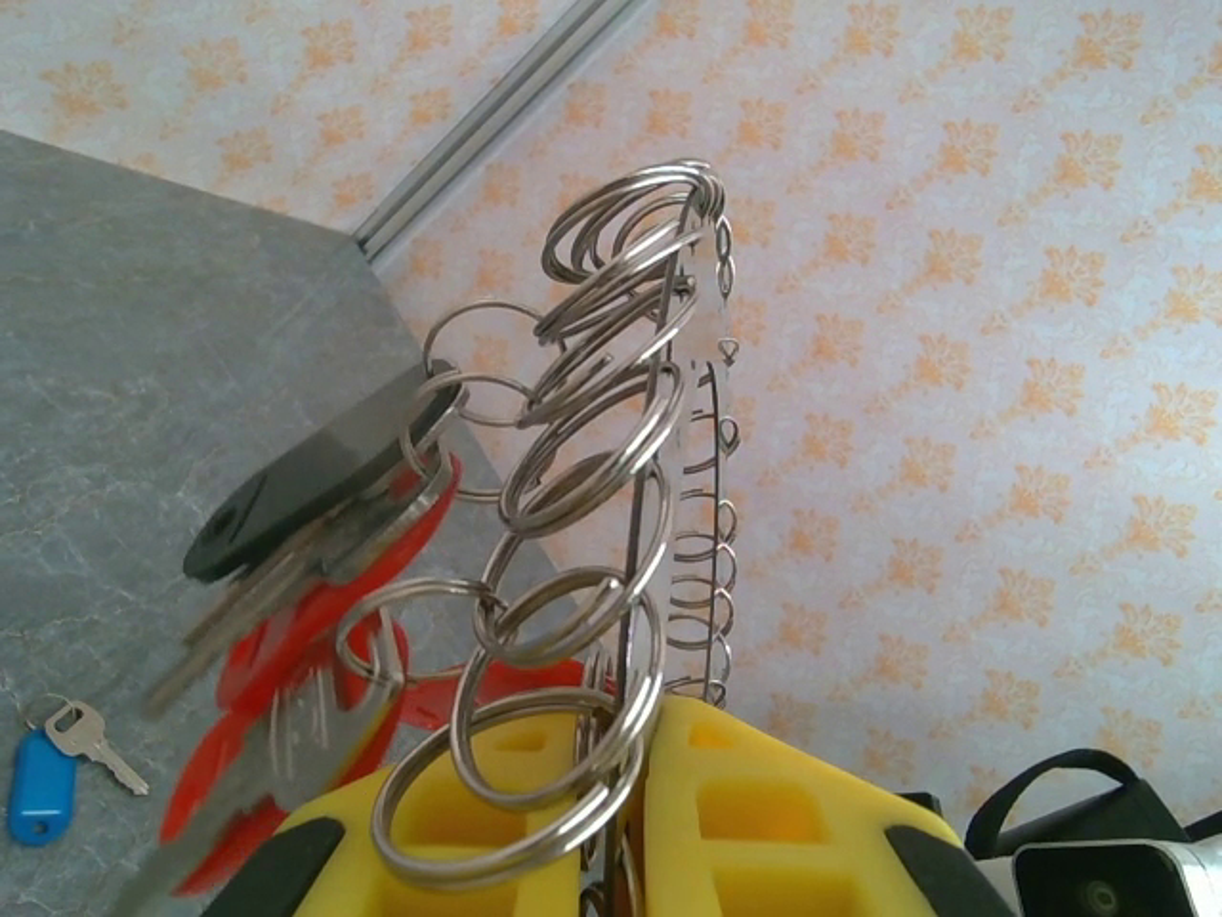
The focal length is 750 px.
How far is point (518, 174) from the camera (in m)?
0.817
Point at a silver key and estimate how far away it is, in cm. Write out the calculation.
Location: (79, 736)
Opposite edges: (59, 711), (141, 793)
Size in the image = √((141 - 59)² + (793 - 711)²) = 116 px
True size ≈ 5.2 cm
Distance from the camera = focal length · true size / size in the image = 750 · 5.2 / 116 = 33.6 cm
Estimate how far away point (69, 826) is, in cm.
31.0
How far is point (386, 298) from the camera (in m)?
0.805
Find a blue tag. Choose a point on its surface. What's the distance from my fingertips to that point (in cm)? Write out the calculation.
Where the fingertips would meet: at (611, 738), depth ≈ 9.4 cm
Blue tag: at (41, 801), depth ≈ 30.3 cm
Forward = object depth - fingertip depth = 30.3 - 9.4 = 20.9 cm
Right of the fingertips ≈ -23.0 cm
Down from the fingertips ≈ 10.4 cm
Distance = √(forward² + right² + down²) = √(20.9² + (-23.0)² + 10.4²) = 32.8 cm
